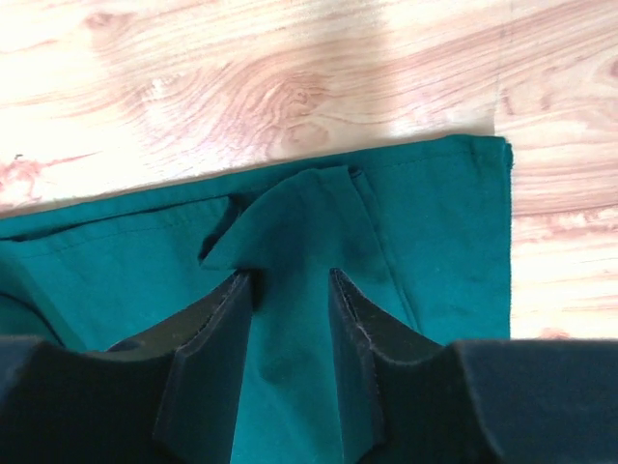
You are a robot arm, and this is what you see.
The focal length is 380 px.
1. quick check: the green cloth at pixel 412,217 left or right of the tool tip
Should be right.
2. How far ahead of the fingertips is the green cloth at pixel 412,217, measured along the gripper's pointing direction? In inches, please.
0.6 inches more.
